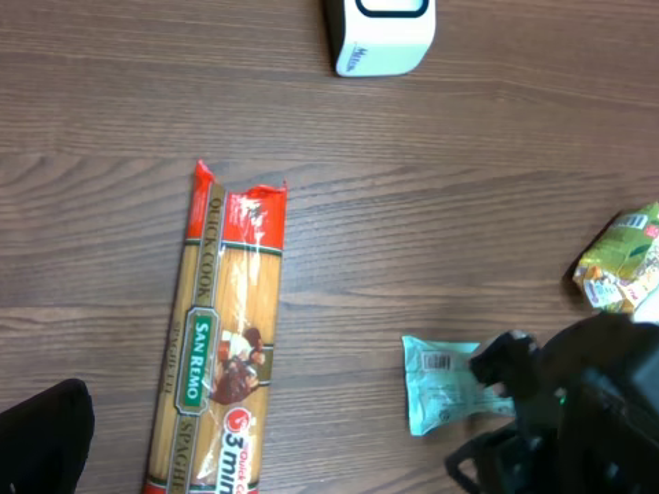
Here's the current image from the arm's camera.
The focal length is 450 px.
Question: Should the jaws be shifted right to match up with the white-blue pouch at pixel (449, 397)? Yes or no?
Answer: Yes.

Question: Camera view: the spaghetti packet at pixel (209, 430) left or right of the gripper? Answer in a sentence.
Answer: Horizontally, the spaghetti packet at pixel (209, 430) is offset from the gripper to the left.

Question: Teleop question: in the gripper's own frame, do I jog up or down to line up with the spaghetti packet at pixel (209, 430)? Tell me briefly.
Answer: Move down.

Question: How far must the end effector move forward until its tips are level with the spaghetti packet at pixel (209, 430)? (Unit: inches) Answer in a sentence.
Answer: In the pointing direction, the distance still to close between the jaws and the spaghetti packet at pixel (209, 430) is 6.5 inches.

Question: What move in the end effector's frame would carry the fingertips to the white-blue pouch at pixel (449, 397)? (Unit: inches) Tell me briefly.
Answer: It's 4.8 inches right, 9.3 inches down and 9.6 inches forward.

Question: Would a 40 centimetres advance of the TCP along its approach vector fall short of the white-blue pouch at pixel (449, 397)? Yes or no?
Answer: No.

